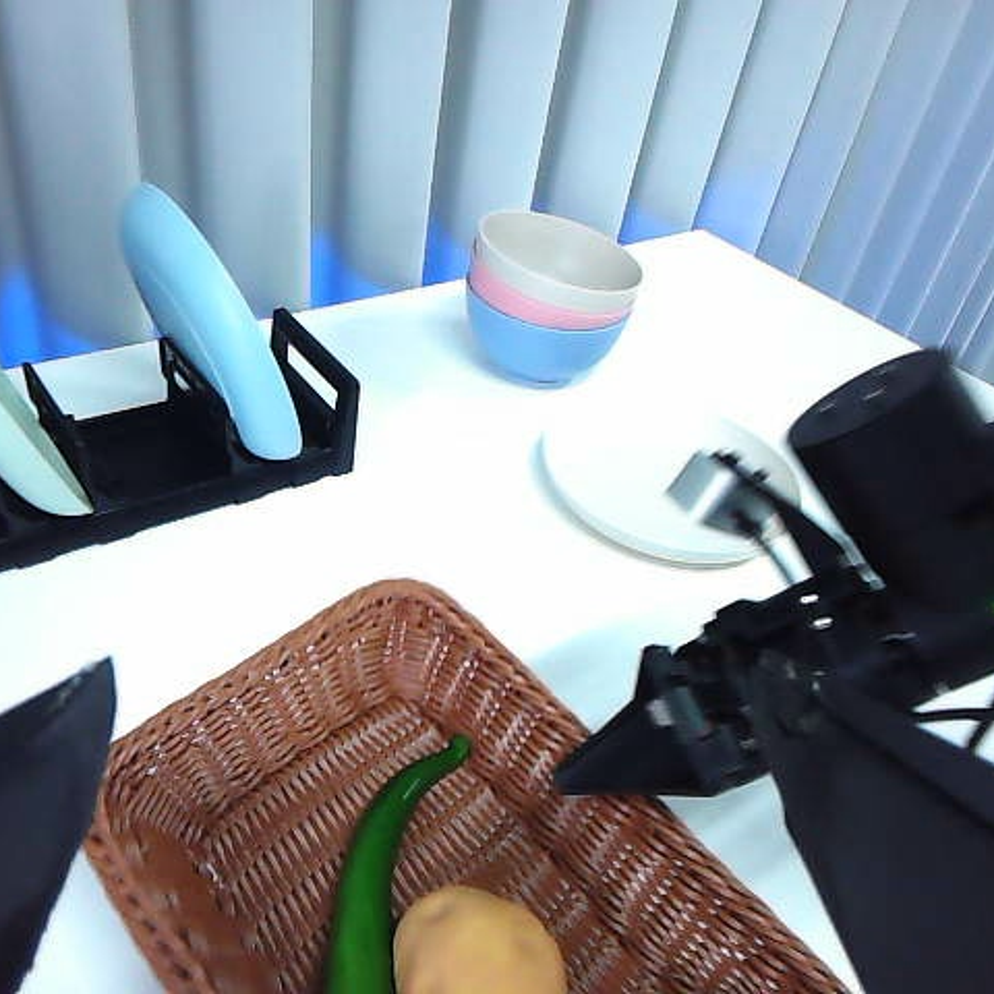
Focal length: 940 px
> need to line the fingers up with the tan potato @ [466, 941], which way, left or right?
right
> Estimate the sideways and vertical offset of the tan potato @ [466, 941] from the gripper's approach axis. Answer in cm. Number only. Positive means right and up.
[1.1, -22.1]
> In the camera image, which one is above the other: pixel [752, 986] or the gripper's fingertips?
the gripper's fingertips
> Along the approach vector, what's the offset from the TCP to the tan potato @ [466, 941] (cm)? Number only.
17.1
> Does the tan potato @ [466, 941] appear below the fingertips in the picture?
yes
